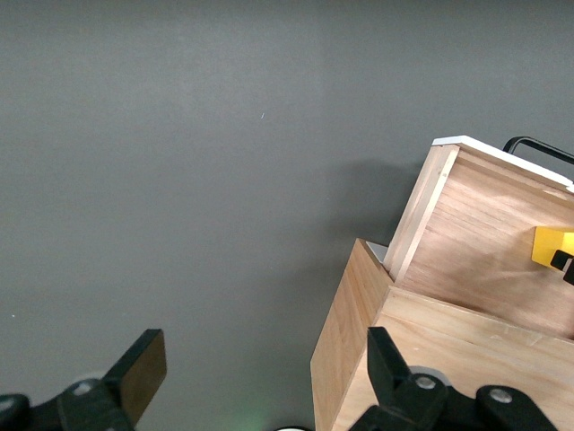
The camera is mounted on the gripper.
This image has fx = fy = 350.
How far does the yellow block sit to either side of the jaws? Right by 34.2cm
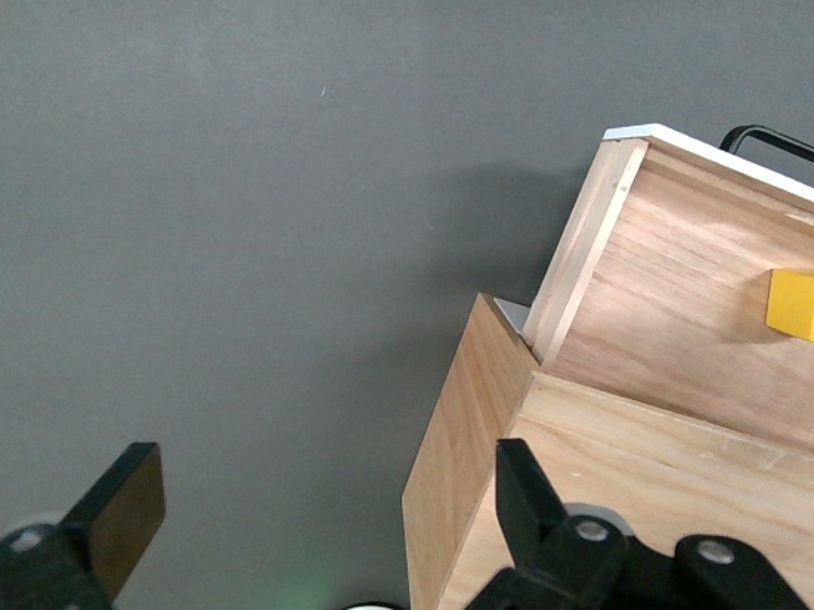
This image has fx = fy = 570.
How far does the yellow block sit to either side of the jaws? Right by 34.5cm
